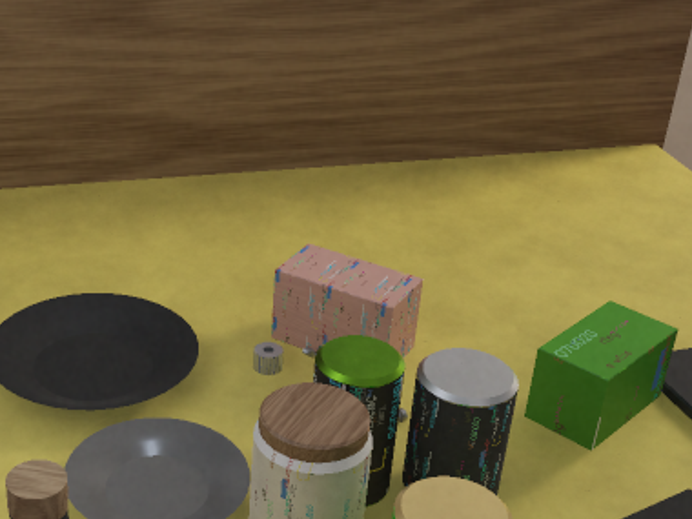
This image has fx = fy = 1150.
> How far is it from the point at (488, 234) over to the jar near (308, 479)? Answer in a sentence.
A straight line from the point at (488, 234) to the jar near (308, 479) would be 605mm long.
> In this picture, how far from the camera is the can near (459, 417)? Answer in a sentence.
The depth of the can near (459, 417) is 853mm.
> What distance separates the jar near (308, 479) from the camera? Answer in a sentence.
The estimated depth of the jar near (308, 479) from the camera is 775mm.
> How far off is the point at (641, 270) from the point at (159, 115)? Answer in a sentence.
From the point at (159, 115) to the point at (641, 270) it is 562mm.
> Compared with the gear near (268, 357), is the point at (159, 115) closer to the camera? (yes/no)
no
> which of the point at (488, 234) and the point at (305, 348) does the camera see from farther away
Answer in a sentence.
Between the point at (488, 234) and the point at (305, 348), the more distant from the lens is the point at (488, 234).
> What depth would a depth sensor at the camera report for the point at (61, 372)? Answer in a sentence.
The depth of the point at (61, 372) is 1010mm.
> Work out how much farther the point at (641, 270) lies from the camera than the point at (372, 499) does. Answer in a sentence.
The range offset of the point at (641, 270) beyond the point at (372, 499) is 384mm.
